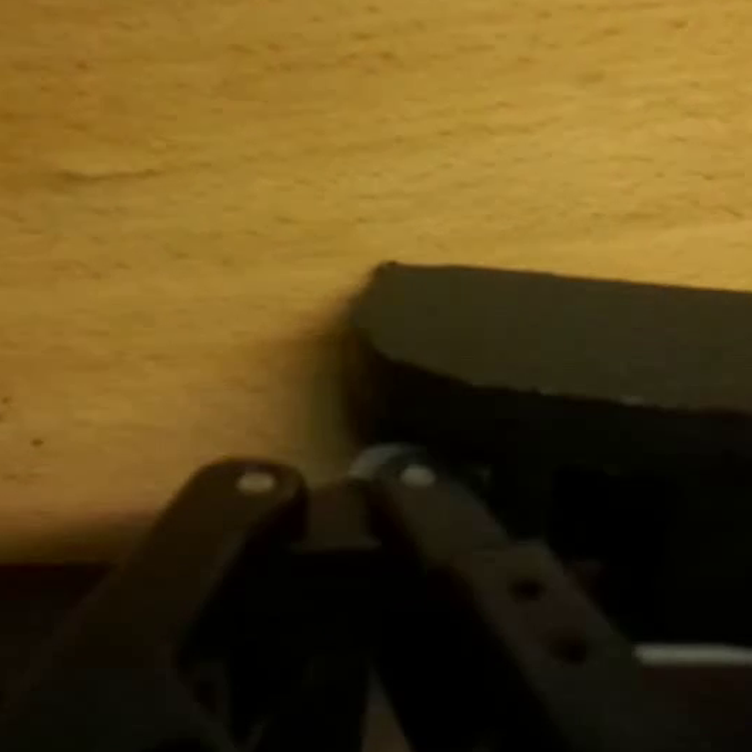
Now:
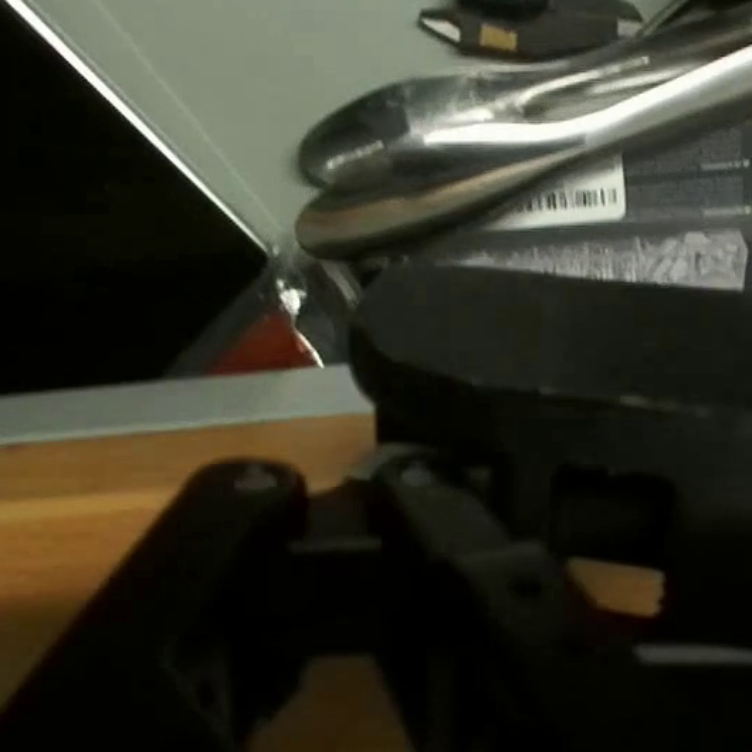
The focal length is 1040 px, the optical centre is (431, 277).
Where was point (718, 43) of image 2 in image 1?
out of view
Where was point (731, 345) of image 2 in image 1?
on the gripper
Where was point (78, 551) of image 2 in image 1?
out of view
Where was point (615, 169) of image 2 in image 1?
out of view
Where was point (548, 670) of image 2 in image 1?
on the gripper
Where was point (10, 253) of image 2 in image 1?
out of view
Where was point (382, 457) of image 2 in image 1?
on the gripper
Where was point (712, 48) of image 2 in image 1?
out of view
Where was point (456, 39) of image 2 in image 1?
out of view
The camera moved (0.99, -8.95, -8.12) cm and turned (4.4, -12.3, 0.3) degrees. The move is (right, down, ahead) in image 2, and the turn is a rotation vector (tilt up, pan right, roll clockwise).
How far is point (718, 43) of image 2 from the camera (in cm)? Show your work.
Same point in image 1: out of view, so can't triangulate
Depth ≈ 33.1 cm
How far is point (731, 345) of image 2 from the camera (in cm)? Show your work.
Same point in image 1: it moves with the camera, so can't triangulate
Depth ≈ 13.8 cm
